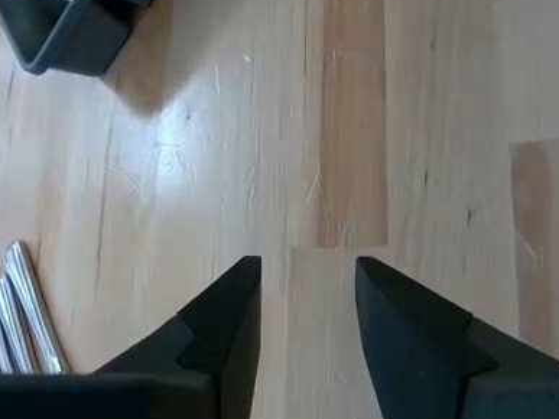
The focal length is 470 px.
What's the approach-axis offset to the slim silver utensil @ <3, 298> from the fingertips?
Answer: Approx. 0.180m.
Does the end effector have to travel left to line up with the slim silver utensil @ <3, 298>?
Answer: yes
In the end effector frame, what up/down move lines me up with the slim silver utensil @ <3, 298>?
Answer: Estimate: 0.120m down.
